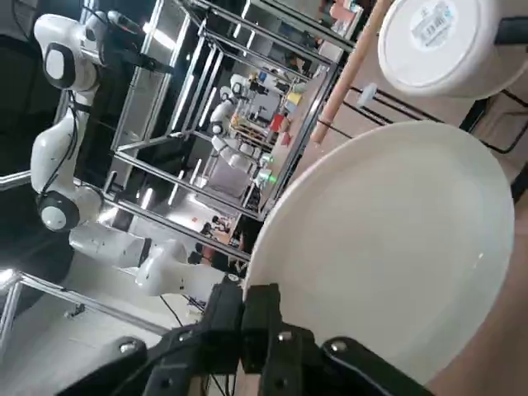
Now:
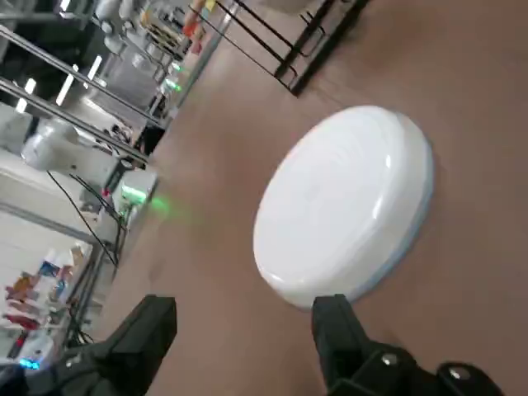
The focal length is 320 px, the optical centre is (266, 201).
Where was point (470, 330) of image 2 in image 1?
out of view
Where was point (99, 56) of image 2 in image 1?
[200, 159]
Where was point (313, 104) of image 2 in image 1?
out of view
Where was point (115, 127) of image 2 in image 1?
[215, 218]
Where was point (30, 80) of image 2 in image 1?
[149, 189]
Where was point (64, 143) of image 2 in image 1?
[172, 263]
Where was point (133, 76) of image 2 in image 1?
[228, 171]
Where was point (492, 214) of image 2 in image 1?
out of view
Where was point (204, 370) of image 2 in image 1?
out of view
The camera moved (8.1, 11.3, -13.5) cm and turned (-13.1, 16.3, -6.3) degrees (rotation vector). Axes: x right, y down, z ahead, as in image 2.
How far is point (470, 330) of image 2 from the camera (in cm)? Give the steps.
In image 1: out of view, so can't triangulate
Depth by eye ~ 15.2 cm
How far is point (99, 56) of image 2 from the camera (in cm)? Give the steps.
In image 1: (200, 159)
Lens distortion: small
Without the rotation = (200, 159) rotated by (13.1, -16.3, 6.3) degrees = (98, 57)
Disparity in x = 98 - 99 = -1 px, too small to triangulate
Depth by eye ~ 583.1 cm
